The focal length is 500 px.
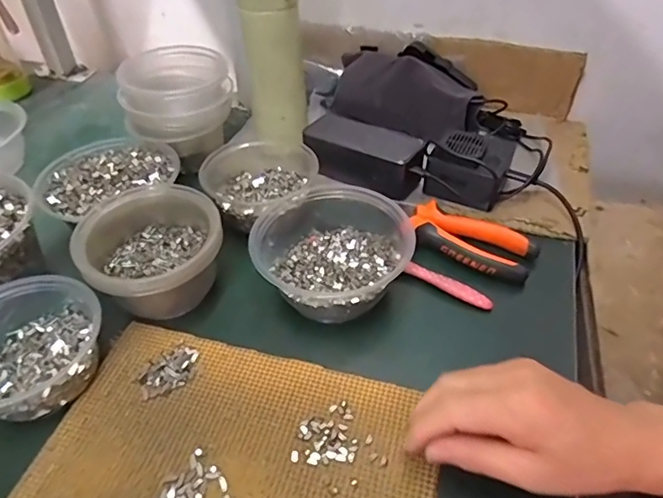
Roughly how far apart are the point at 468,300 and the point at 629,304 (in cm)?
15.5

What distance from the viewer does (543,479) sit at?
0.281 meters

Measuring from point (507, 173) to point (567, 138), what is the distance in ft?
0.465

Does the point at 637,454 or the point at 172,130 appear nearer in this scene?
the point at 637,454

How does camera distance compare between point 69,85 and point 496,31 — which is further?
point 69,85

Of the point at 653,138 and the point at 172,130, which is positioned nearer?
the point at 172,130

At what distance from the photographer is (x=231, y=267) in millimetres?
466

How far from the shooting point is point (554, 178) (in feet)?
1.865

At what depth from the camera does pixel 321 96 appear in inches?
25.87

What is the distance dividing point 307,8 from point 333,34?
0.073m

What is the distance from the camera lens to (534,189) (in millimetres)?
532

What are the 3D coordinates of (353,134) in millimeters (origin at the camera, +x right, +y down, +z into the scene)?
(24, -123, 536)

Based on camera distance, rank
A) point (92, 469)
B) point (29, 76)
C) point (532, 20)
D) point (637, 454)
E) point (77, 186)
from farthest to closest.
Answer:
1. point (29, 76)
2. point (532, 20)
3. point (77, 186)
4. point (92, 469)
5. point (637, 454)

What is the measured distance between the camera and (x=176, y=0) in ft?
2.350

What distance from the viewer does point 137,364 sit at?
394mm

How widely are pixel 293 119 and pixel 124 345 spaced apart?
29.6 centimetres

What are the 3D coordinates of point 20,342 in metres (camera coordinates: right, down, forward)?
(-0.247, 0.074, 0.398)

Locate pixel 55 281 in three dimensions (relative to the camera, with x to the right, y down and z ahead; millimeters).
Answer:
(-218, 26, 396)

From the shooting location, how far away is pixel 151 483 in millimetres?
331

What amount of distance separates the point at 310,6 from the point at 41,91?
40.8 cm

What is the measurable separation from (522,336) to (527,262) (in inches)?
3.60

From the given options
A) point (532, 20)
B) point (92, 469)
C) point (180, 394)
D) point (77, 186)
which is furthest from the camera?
point (532, 20)

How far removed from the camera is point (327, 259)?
468 millimetres
